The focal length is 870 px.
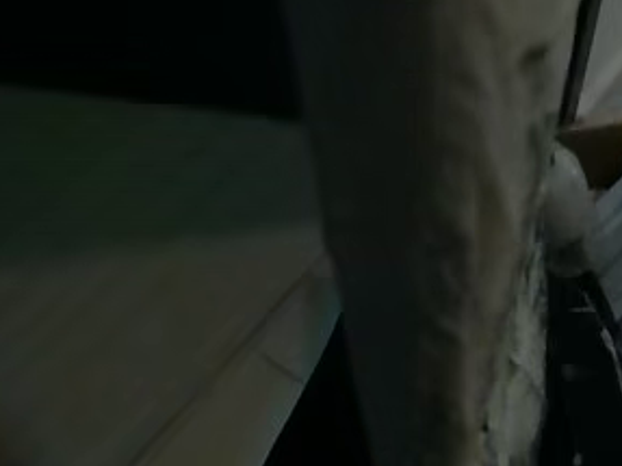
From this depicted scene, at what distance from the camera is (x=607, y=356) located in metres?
0.079

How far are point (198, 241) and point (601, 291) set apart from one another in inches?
16.48

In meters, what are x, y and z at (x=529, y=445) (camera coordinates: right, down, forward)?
(0.016, 0.016, 0.062)

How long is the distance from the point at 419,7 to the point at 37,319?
2.777 ft

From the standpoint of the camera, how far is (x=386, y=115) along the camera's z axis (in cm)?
6.6

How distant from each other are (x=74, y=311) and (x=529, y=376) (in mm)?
832

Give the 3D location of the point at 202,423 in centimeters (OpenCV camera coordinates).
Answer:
(-9.6, 17.1, 79.1)

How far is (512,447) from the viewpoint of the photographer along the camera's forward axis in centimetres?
6.1

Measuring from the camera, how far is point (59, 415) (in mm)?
816

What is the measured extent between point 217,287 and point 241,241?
0.053 meters

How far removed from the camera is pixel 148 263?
86.9cm

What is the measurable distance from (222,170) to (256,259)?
117 mm

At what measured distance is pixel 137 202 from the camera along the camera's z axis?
907mm

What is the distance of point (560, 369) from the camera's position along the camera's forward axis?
0.070 metres

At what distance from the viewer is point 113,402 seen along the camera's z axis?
811mm

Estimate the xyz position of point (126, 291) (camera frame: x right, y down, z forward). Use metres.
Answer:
(-0.177, 0.057, 0.858)

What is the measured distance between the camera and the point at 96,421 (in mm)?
806
